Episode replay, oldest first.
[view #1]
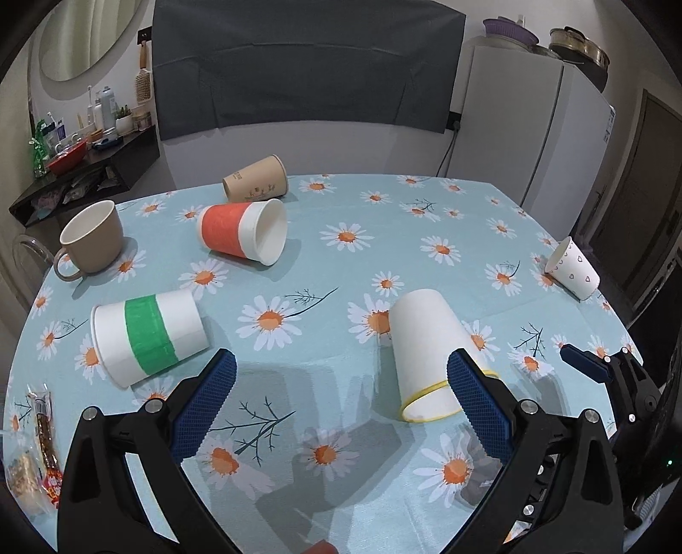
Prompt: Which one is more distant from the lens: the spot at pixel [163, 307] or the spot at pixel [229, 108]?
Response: The spot at pixel [229, 108]

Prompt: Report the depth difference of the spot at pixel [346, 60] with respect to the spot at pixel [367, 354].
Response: 46.2 centimeters

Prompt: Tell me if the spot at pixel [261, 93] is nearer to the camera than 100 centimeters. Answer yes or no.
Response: Yes

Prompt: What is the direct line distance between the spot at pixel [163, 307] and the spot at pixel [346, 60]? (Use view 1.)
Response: 95.2 centimeters

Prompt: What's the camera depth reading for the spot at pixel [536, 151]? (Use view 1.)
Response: 61.1 centimeters

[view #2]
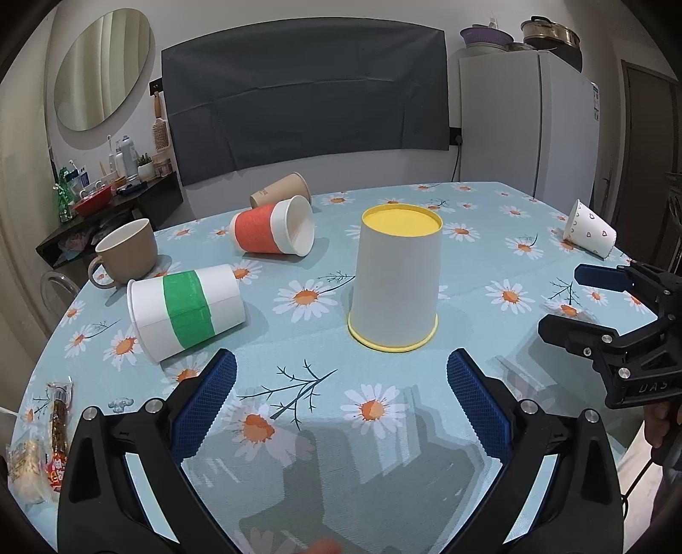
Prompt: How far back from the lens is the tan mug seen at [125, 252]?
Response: 26.2 centimeters

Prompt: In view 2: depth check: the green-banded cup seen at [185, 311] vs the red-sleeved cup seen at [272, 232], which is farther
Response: The red-sleeved cup

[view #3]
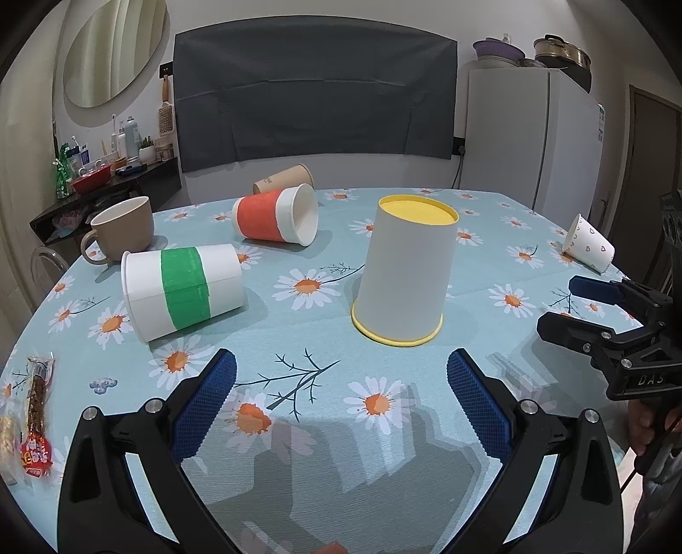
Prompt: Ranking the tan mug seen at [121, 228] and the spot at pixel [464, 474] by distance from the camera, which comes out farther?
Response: The tan mug seen at [121, 228]

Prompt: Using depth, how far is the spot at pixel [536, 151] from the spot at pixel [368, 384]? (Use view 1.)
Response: 90.3 centimeters

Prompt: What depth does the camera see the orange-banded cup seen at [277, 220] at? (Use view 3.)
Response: 26.9 centimeters

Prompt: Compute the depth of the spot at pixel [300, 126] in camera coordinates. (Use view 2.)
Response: 86.0 centimeters

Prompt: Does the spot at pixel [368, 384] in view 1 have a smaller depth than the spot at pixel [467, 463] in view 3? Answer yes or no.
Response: No

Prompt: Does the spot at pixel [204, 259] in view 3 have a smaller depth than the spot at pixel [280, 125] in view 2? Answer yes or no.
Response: Yes

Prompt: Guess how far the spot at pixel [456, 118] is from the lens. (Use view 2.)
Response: 95.7 centimeters

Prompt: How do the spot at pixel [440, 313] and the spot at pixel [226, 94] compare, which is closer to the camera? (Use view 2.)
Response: The spot at pixel [440, 313]

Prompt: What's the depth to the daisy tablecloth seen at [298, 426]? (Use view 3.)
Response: 13.0 centimeters

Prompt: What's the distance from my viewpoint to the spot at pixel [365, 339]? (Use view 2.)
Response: 19.6 centimeters

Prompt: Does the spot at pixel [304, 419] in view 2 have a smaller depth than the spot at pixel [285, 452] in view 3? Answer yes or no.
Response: No

